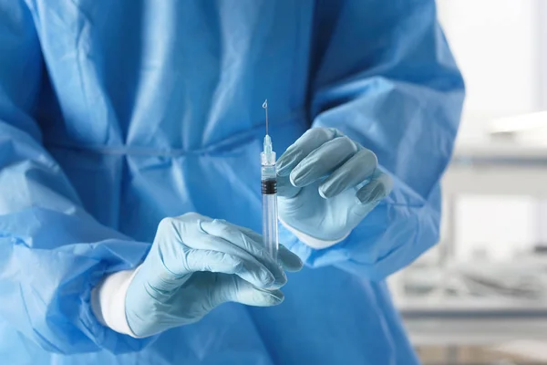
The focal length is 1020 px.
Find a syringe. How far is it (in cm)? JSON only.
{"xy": [269, 194], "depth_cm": 78.1}
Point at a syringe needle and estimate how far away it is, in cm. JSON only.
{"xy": [266, 108], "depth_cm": 94.7}
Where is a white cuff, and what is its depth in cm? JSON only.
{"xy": [113, 301], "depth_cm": 81.8}
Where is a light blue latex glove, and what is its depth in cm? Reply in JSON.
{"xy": [202, 273], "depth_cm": 79.9}
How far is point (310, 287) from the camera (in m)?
0.953
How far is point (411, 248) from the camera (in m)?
0.916
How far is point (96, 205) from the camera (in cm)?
93.5
